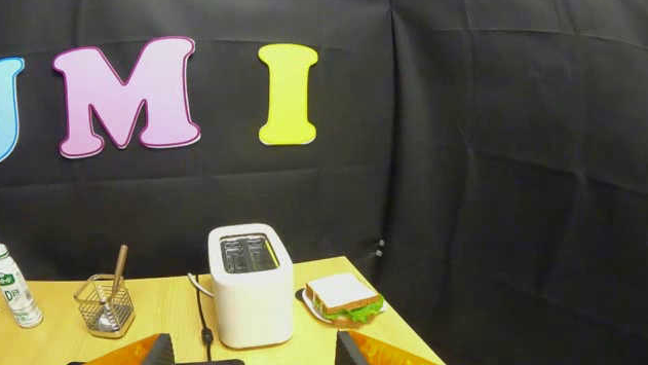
Is pixel <478, 327> at less than 200 cm from the camera?
Answer: Yes.
nearer the camera? pixel <182, 9> or pixel <192, 364>
Answer: Pixel <192, 364>.
distance from camera to pixel <249, 38>? (in centimetres)
Answer: 82.1 cm.
What's the z-distance of pixel <303, 119> from the camera? (in centimetres)
Answer: 93.4 cm.
Tell me the distance from the camera to pixel <452, 361>. (in centimetres)
Answer: 88.8 cm.
depth from camera for pixel <352, 77>
(in centimetres)
Answer: 99.0 cm.
